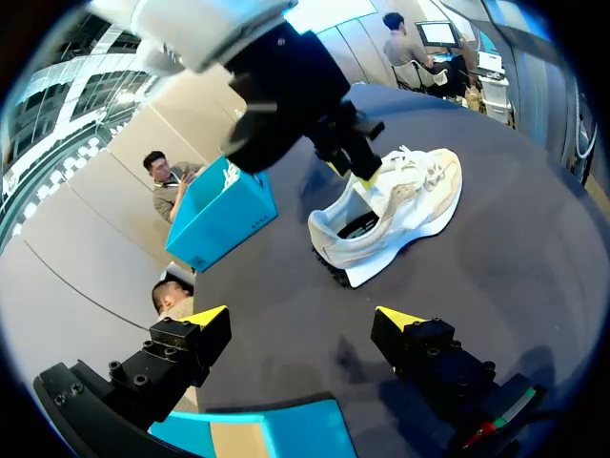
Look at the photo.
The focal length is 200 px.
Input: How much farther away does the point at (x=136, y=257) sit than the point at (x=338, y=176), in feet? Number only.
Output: 3.0
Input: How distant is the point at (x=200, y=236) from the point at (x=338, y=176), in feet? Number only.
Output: 1.2
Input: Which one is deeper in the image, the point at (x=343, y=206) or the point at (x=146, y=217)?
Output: point at (x=146, y=217)
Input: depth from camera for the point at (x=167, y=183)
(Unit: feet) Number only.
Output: 4.8
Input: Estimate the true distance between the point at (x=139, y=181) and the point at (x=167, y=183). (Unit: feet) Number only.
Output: 3.0
